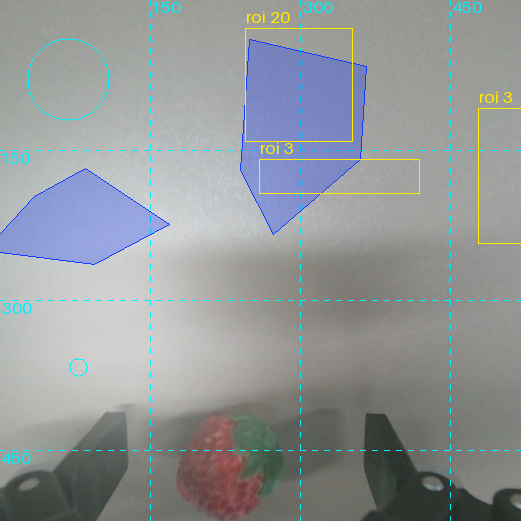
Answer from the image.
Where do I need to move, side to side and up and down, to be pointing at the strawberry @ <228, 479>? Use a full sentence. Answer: To line the gripper up with the strawberry @ <228, 479>, it should move 0.3cm to the left and 0.2cm down.
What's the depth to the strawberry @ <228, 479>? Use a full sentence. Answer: The range from the camera to the strawberry @ <228, 479> is 13.1cm.
